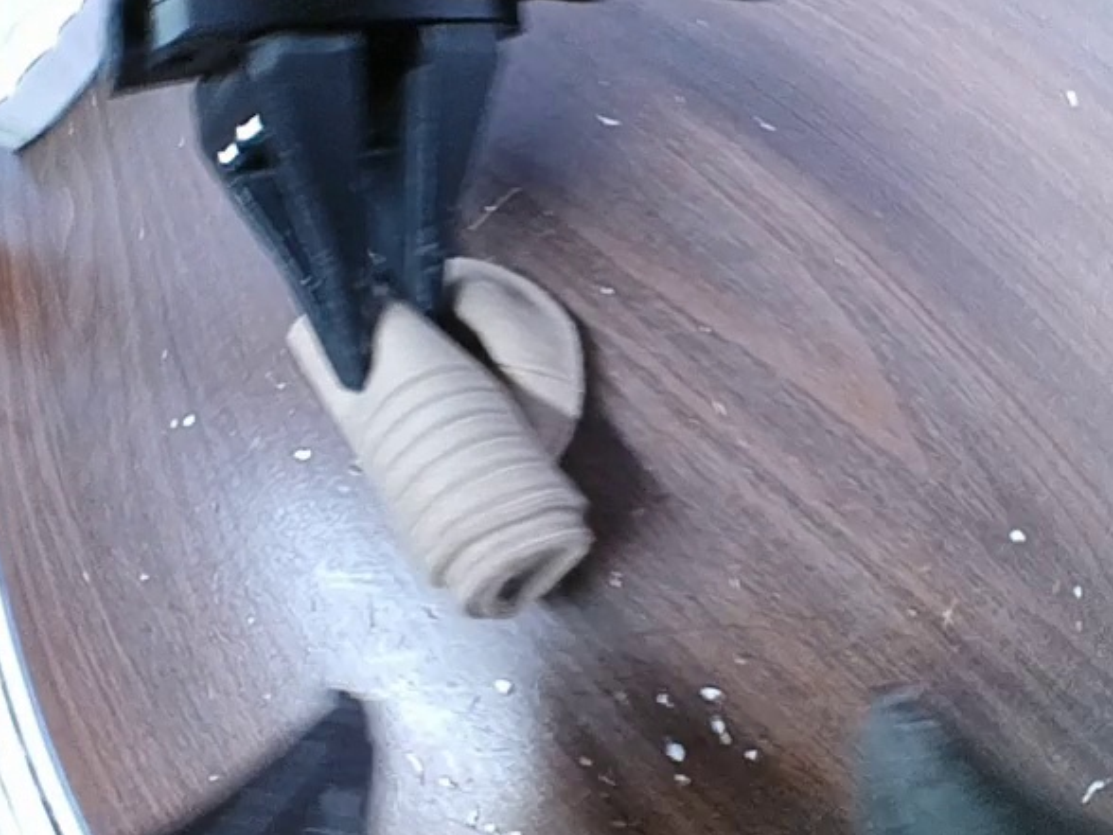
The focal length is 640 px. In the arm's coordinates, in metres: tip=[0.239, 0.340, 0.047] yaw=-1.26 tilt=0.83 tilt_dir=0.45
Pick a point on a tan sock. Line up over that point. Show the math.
Tan sock: at (491, 515)
Where the gripper would land: (645, 710)
Gap right in the image ≈ -0.021 m
Gap up in the image ≈ 0.036 m
Image right, in the arm's axes = (cos(yaw), sin(yaw)) = (cos(-1.26), sin(-1.26)) = (0.306, -0.952)
Image up, in the arm's axes = (-sin(yaw), cos(yaw)) = (0.952, 0.306)
Move = gap right × image right + gap up × image up = -0.021 × (0.306, -0.952) + 0.036 × (0.952, 0.306) = (0.028, 0.031) m
Goal = tip + move = (0.239, 0.340) + (0.028, 0.031) = (0.267, 0.371) m
Distance to move = √(0.028² + 0.031²) = 0.042 m
Lined up before moving (within 0.02 m)? 0.042 ≥ 0.02, so no
